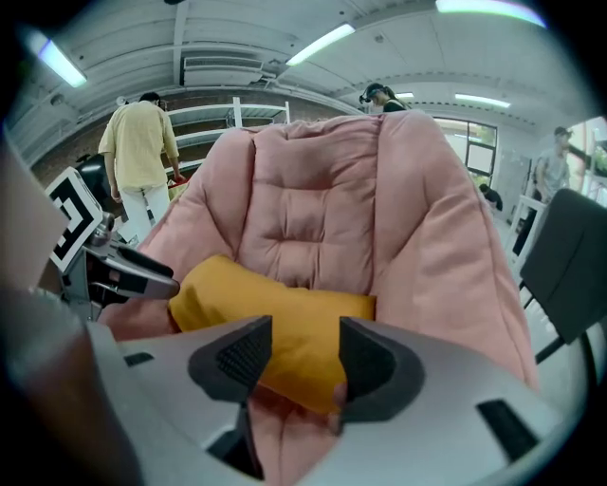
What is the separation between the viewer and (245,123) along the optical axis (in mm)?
2185

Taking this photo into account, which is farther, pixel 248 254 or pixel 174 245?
pixel 248 254

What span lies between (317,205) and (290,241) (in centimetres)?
11.5

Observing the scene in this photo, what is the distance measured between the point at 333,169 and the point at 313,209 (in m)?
0.109

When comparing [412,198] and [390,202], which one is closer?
[412,198]

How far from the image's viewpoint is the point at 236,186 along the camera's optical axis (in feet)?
1.174

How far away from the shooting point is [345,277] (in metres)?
0.287

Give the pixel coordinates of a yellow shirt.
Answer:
(142,152)

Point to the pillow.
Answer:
(285, 313)

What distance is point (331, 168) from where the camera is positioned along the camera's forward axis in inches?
12.62

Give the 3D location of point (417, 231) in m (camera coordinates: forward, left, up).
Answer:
(0.195, -0.178, 0.025)

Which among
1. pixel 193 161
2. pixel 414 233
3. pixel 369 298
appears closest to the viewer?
pixel 414 233

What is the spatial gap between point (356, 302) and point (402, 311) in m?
0.084

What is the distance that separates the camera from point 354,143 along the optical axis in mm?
294

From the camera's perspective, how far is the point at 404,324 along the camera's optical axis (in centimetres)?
12.9

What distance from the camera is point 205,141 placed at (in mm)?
1886

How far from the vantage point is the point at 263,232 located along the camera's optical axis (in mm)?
365

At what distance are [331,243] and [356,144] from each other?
249 mm

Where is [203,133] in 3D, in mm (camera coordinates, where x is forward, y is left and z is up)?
(1494, 1489, 1646)
